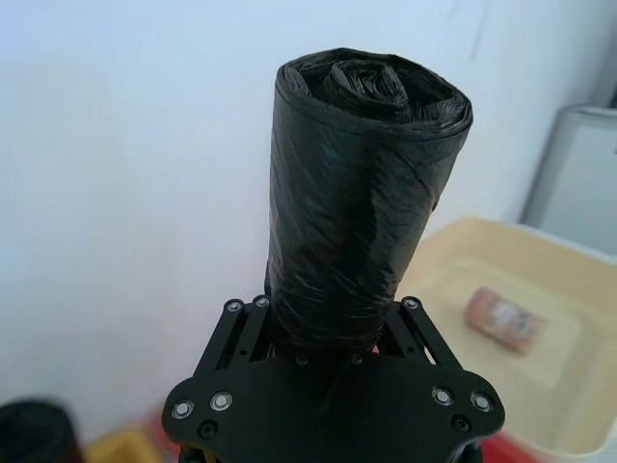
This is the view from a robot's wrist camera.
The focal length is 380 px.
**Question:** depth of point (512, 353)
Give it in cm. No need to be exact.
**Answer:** 47 centimeters

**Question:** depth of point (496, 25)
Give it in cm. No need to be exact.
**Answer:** 43 centimeters

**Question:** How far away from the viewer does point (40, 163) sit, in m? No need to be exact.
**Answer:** 0.17 meters

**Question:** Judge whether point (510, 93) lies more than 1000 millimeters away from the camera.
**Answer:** no

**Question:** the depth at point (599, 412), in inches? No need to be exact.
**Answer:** 14 inches

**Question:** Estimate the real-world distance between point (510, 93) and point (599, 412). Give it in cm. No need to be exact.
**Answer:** 41 centimeters

